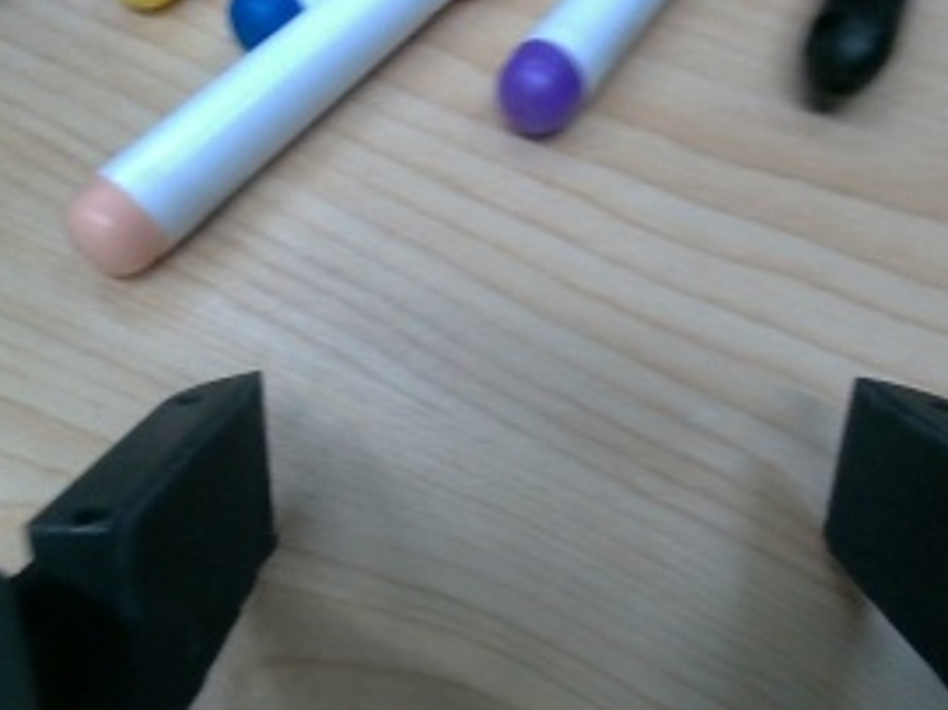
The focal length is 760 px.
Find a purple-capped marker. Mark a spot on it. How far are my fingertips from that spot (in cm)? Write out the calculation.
Where the fingertips would meet: pixel (534, 431), depth ≈ 11.2 cm
Purple-capped marker: pixel (589, 36), depth ≈ 13.2 cm
Ahead = object depth - fingertip depth = 13.2 - 11.2 = 2.0 cm
Right of the fingertips ≈ 1.1 cm
Down from the fingertips ≈ -6.7 cm
Distance = √(ahead² + right² + down²) = √(2.0² + 1.1² + (-6.7)²) = 7.1 cm
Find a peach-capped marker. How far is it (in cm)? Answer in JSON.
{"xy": [260, 117], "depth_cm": 12.5}
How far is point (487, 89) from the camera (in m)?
0.144
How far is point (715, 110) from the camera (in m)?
0.142
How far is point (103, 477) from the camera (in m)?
0.067
